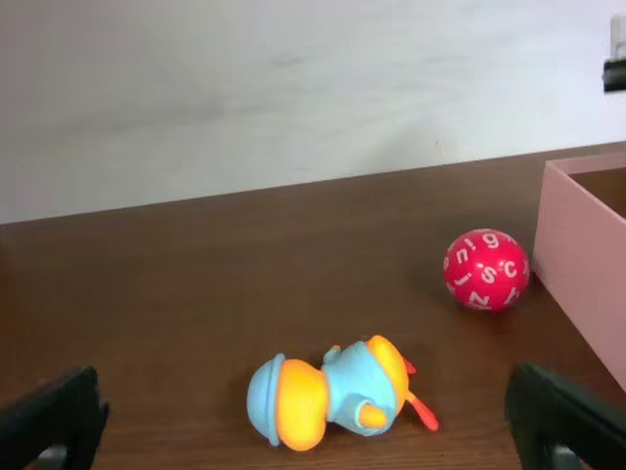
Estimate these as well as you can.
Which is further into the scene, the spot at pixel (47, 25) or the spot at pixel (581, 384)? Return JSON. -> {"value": "spot at pixel (47, 25)"}
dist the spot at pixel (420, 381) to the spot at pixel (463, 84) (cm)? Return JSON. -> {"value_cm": 42.0}
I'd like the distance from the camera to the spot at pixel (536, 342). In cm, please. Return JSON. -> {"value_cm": 31.1}
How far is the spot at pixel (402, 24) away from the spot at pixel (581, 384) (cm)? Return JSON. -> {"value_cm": 44.6}
